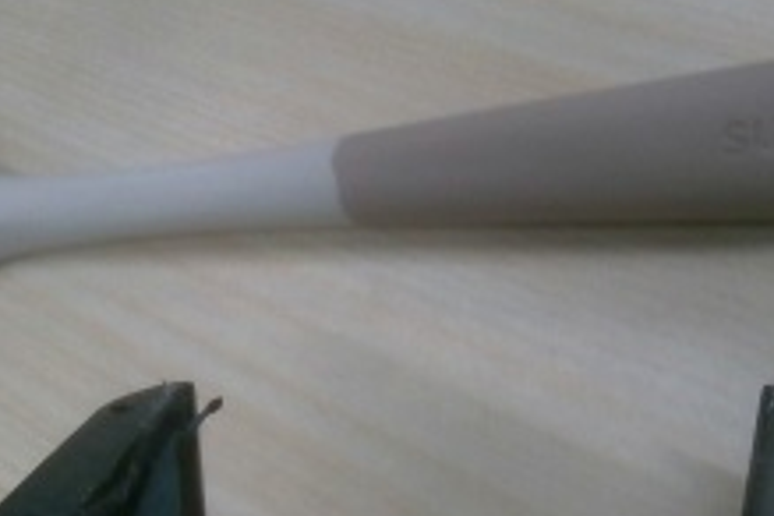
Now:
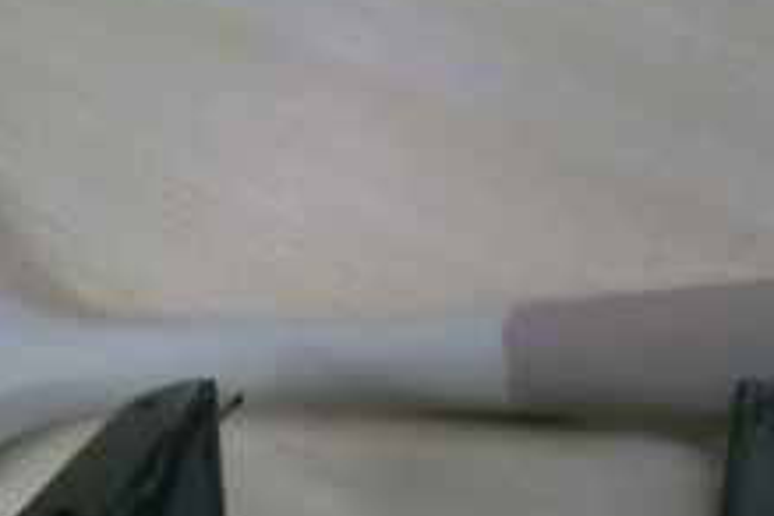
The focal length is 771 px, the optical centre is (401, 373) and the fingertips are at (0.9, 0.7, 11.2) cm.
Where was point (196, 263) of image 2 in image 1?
[115, 127]
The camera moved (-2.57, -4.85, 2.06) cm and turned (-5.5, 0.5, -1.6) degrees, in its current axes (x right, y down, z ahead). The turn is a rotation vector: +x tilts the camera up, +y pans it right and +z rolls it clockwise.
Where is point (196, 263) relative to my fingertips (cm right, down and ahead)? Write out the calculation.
Match in image 1: (115, 127)
Lens distortion: small
With the camera's turn undone = (115, 127) rotated by (5.5, -0.5, 1.6) degrees = (105, 33)
Disparity in y = 33 − 263 = -230 px
Pixels from centre = 33 − 373 = -340 px
Depth = (focal length × move down − pixels from centre × move ahead) / disparity = (771 × (-4.85) − (-340) × 2.06) / (-230) = (-3739.35 − (-700.4)) / (-230) = -3038.95 / (-230) = 13.2 cm
Right of the camera = (x − centre x) × depth / focal length = (196 − 401) × 13.2 / 771 = -3.5 cm
Down from the camera = (y − centre y) × depth / focal length = (263 − 373) × 13.2 / 771 = -1.9 cm
Offset = (right, down, depth) − fingertips = (-3.5, -1.9, 13.2) − (0.9, 0.7, 11.2) = (-4.4, -2.6, 2.0) cm
Between the fingers? no
